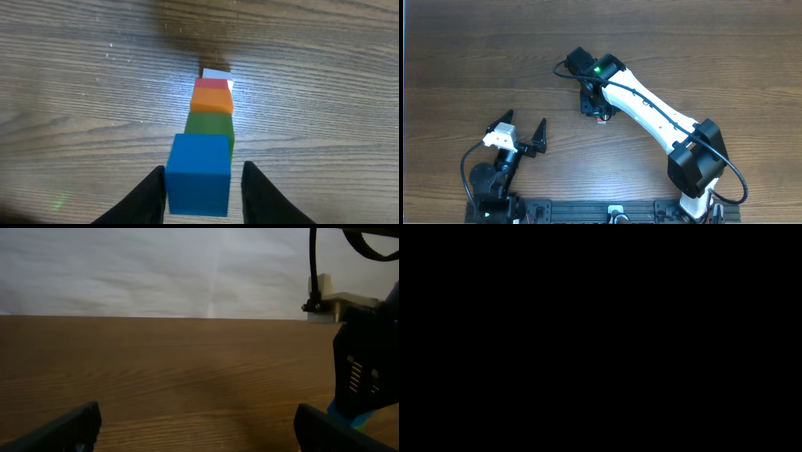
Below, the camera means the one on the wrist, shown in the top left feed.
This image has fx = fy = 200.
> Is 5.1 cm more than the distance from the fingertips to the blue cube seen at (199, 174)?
Yes.
